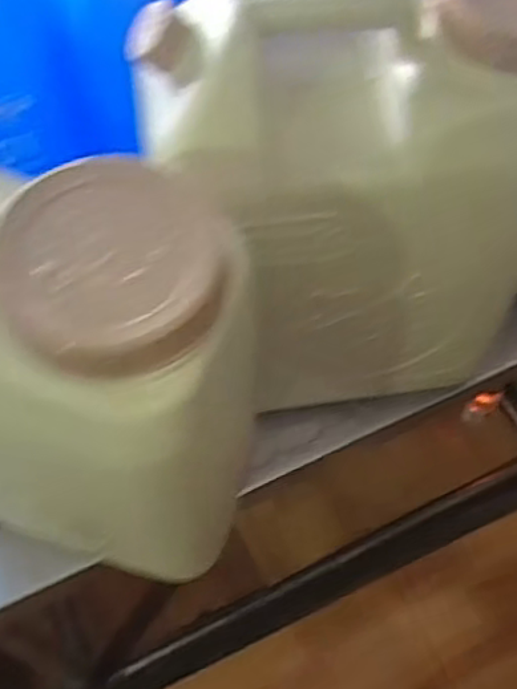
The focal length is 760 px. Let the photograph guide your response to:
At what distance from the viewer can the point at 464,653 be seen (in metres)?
1.25

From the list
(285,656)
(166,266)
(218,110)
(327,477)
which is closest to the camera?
(166,266)

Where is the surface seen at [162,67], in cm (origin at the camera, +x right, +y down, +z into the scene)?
(-6.1, -17.8, 50.7)

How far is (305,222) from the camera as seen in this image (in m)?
0.52

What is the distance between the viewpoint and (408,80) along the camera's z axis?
52.2 cm

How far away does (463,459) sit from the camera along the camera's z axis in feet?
4.78

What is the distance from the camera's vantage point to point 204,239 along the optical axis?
0.40 metres

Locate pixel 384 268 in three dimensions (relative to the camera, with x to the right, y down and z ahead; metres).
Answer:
(0.099, -0.059, 0.597)

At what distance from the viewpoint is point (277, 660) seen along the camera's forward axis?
4.021ft

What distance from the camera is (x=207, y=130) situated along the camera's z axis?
0.49 meters

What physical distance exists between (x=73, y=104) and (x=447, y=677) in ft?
3.50

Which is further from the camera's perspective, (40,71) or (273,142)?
(40,71)

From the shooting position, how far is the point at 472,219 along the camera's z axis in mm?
578

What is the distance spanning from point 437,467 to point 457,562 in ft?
0.65

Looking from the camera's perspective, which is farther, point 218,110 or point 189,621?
point 189,621

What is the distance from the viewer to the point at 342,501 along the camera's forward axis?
1.38 metres

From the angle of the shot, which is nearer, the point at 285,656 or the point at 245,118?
the point at 245,118

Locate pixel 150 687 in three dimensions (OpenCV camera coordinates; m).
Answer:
(-0.183, 0.582, 1.257)

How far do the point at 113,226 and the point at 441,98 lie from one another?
25.5 cm

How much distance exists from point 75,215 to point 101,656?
1075 mm

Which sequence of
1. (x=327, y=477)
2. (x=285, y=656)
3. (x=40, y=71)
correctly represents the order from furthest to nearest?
(x=327, y=477), (x=285, y=656), (x=40, y=71)

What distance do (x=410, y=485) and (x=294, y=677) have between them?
0.42 meters

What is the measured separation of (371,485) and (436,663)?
0.33 metres
